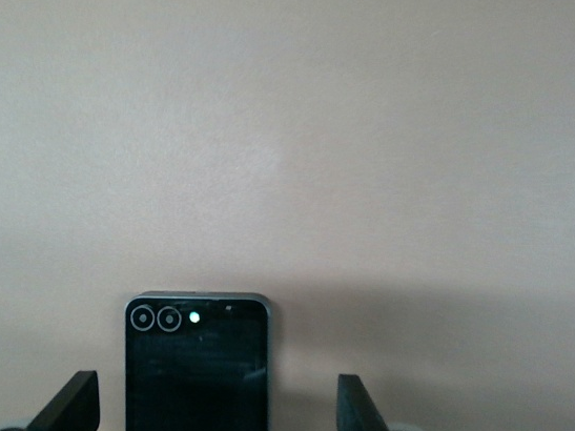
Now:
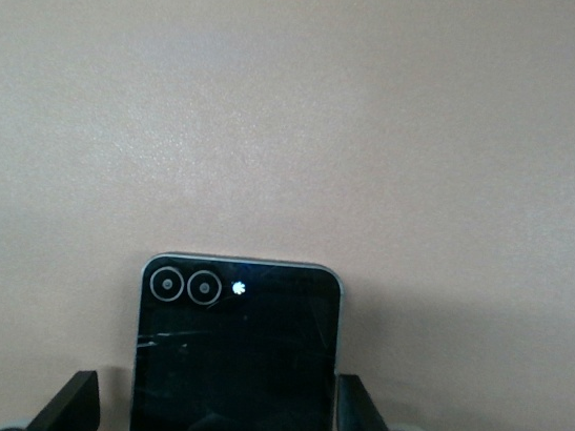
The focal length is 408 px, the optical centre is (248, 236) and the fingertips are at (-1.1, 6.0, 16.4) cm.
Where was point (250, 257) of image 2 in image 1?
[204, 292]
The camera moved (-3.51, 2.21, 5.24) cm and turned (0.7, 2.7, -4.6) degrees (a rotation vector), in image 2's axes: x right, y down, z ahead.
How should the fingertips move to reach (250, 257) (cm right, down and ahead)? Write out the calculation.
Match in image 1: (204, 292)
Lens distortion: small
With the camera's turn undone = (204, 292) rotated by (-0.7, -2.7, 4.6) degrees = (180, 293)
Parallax in x = 180 - 250 = -70 px
Pixels from centre = 180 - 248 = -68 px
Depth = (focal length * move right - pixels from centre * move ahead) / parallax = (408 * (-3.51) - (-68) * 5.24) / (-70) = (-1432.08 - (-356.32)) / (-70) = -1075.76 / (-70) = 15.4 cm
Right of the camera = (x - centre x) * depth / focal length = (250 - 248) * 15.4 / 408 = 0.1 cm
Down from the camera = (y - centre y) * depth / focal length = (257 - 236) * 15.4 / 408 = 0.8 cm
Offset = (right, down, depth) - fingertips = (0.1, 0.8, 15.4) - (-1.1, 6.0, 16.4) = (1.2, -5.2, -1.0) cm
Would closing now pinch that exact spot? no
